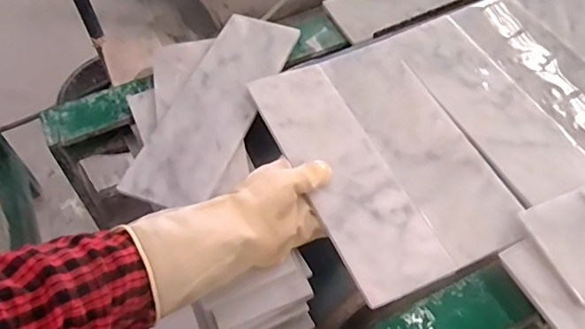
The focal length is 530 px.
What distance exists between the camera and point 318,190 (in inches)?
21.68

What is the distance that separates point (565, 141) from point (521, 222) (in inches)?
5.41

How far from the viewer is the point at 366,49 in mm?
676

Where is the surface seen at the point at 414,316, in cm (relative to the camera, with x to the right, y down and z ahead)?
(12.1, 15.0, 52.2)

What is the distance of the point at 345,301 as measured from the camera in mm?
558

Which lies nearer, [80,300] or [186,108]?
[80,300]

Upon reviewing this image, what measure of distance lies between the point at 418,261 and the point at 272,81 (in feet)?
0.891

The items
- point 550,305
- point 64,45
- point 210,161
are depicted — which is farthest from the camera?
point 64,45

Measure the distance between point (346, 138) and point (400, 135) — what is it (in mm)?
65

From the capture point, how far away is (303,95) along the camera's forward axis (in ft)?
2.066

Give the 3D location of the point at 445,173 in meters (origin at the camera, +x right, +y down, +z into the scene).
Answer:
(0.168, 0.010, 0.578)

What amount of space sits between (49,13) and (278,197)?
1.539m

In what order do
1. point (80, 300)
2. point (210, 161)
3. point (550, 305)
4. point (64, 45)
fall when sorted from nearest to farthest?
point (80, 300) → point (550, 305) → point (210, 161) → point (64, 45)

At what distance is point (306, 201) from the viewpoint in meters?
0.552

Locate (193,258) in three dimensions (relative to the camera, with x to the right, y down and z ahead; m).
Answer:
(-0.081, 0.076, 0.429)

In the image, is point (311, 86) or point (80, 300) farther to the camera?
point (311, 86)

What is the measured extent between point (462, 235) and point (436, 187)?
0.200ft

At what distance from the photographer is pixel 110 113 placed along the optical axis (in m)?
0.670

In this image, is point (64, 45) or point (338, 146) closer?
point (338, 146)

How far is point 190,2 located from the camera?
5.756 feet

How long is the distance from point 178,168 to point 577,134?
0.454 meters

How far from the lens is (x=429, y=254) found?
1.708 feet

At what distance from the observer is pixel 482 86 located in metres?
0.651
